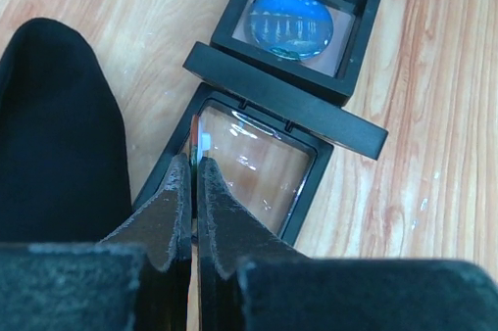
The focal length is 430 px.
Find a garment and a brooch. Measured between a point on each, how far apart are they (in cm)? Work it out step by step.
Garment: at (23, 131), depth ≈ 16.6 cm
Brooch: at (290, 23), depth ≈ 21.0 cm
Offset in the image plane ≈ 12.6 cm
Depth offset = 21.0 - 16.6 = 4.4 cm
Distance = √(offset in the image plane² + depth offset²) = √(12.6² + 4.4²) = 13.3 cm
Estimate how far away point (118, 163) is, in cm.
17.7
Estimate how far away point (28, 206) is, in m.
0.156
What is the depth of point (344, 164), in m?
0.203
